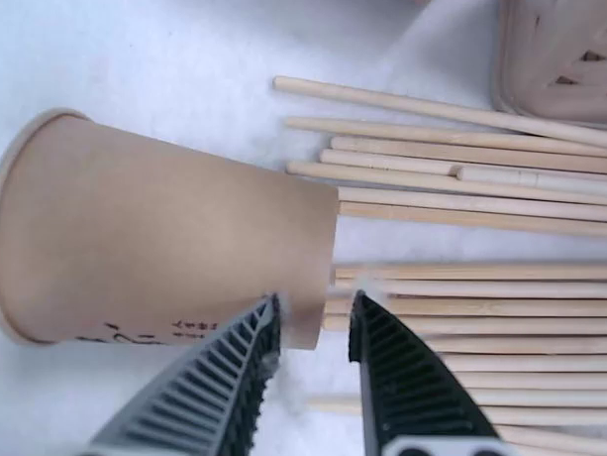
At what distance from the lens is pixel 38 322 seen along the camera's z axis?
0.439 ft

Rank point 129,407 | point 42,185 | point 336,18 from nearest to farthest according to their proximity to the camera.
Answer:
point 129,407
point 42,185
point 336,18

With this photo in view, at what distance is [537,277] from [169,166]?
0.427 feet

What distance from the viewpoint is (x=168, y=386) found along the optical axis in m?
0.09

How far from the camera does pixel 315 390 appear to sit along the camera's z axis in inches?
6.59

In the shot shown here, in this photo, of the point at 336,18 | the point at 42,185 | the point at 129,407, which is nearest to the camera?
the point at 129,407

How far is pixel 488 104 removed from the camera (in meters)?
0.17

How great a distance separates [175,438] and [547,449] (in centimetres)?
13.3

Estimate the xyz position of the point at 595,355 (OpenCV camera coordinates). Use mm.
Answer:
(102, 44, 155)

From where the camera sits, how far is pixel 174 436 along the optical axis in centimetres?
8.2

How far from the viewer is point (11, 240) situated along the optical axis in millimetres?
128

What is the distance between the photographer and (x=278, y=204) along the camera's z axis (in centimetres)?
13.9

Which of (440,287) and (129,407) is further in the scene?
(440,287)

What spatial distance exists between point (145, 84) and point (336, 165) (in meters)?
0.09

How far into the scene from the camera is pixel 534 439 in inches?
6.03

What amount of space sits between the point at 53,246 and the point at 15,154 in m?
0.03

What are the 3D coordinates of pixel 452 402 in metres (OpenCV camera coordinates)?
(0.029, 0.034, 0.087)

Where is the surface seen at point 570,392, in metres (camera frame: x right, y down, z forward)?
(0.093, 0.057, 0.154)

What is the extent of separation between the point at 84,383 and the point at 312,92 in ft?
0.48

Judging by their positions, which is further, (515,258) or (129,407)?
(515,258)

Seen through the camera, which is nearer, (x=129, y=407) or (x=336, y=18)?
(x=129, y=407)

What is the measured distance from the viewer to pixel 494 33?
0.17 meters
